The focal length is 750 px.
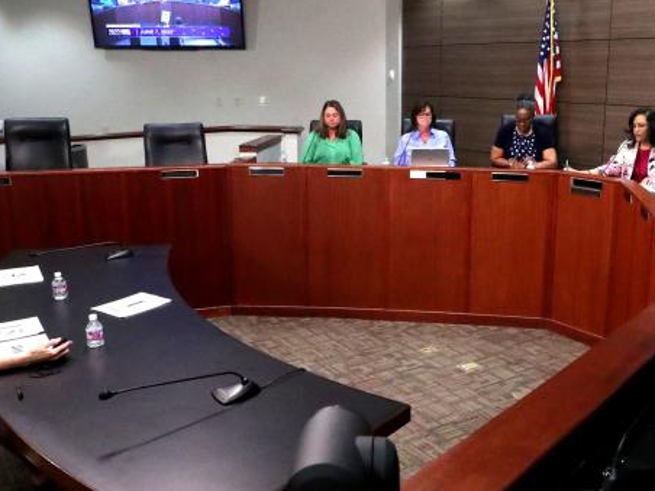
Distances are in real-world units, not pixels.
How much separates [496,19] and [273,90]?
125 inches

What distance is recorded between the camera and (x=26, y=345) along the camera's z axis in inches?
98.5

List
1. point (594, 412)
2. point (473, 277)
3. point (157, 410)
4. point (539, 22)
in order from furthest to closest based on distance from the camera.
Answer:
point (539, 22), point (473, 277), point (157, 410), point (594, 412)

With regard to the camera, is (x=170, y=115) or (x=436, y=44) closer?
(x=436, y=44)

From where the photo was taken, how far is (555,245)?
4414 mm

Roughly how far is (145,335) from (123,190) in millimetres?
2373

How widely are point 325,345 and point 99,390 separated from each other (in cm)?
240

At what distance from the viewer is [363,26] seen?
9.06 m

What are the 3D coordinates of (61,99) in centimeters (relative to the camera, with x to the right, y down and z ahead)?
(-323, -180, 980)

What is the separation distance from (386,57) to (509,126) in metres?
3.29

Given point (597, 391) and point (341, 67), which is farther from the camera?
point (341, 67)

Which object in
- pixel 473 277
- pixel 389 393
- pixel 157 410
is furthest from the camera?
pixel 473 277

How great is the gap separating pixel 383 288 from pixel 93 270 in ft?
6.36

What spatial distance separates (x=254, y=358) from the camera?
7.64 ft

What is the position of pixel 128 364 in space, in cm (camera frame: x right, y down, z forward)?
(-59, 36, 234)

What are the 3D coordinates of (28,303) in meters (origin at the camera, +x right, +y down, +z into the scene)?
(-1.12, 0.22, 3.00)

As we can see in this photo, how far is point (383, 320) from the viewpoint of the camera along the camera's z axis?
4852 mm

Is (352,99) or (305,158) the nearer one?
(305,158)

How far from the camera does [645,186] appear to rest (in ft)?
14.2

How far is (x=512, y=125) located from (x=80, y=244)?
3.41 meters

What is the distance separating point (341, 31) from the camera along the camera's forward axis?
9171 mm

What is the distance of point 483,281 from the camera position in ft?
15.2

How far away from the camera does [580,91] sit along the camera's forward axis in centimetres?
658
